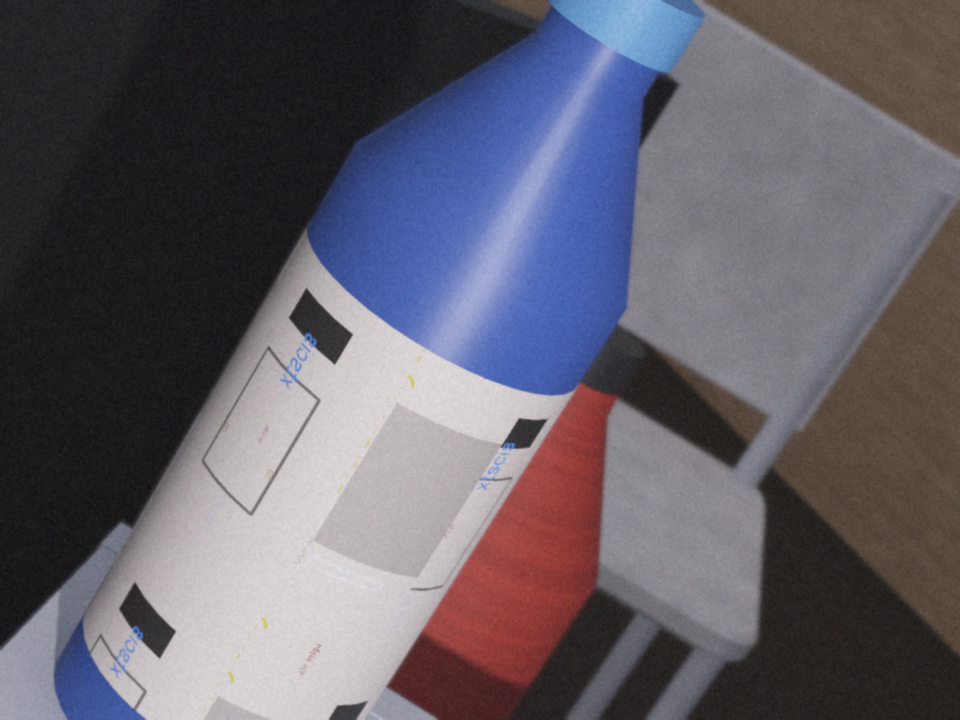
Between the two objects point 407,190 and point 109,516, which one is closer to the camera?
point 407,190

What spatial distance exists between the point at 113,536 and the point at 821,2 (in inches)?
146.23

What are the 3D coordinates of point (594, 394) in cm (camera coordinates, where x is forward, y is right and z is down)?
(76.2, 3.8, 1.2)

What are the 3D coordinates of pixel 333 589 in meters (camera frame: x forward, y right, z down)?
(0.474, -0.030, 0.048)

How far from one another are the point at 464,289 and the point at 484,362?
1.6cm

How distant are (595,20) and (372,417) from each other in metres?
0.091

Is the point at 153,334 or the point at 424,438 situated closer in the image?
the point at 424,438

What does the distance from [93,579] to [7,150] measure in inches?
12.25

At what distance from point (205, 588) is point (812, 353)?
1851 mm

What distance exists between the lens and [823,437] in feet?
13.085

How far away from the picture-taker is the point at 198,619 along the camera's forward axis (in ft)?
1.575

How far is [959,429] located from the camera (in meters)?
3.794

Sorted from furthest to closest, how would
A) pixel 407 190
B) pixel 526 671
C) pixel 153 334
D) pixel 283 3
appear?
1. pixel 153 334
2. pixel 283 3
3. pixel 526 671
4. pixel 407 190

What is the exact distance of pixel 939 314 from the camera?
3861mm

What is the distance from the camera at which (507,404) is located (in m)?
0.464

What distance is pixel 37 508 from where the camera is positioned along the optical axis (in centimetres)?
95.0

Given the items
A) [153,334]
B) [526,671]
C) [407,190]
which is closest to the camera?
[407,190]

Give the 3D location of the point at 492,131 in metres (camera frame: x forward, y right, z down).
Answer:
(0.455, 0.002, -0.045)

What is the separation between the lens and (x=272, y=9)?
0.863 metres

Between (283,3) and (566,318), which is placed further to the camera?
(283,3)

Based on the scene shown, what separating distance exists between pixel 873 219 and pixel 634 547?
455 mm

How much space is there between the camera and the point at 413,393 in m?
0.458

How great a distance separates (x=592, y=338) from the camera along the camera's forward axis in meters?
0.469
